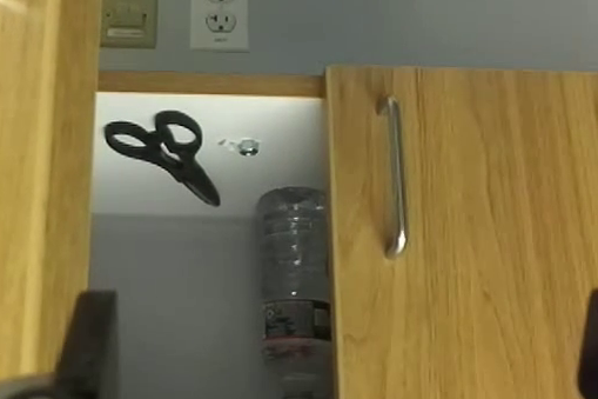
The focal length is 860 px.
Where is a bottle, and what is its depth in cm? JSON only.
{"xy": [293, 207], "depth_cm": 79.0}
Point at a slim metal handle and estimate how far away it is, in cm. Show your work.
Position in the image: (387, 104)
Edges: (388, 96), (397, 255)
Span in pixels = √((397 - 388)² + (255 - 96)²) = 159 px
Real span ≈ 11.0 cm
Depth = focal length × real span / span in pixels = 860 × 11.0 / 159 = 59.5 cm
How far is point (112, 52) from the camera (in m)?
1.00
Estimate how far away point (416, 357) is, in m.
0.54
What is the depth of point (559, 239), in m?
0.56
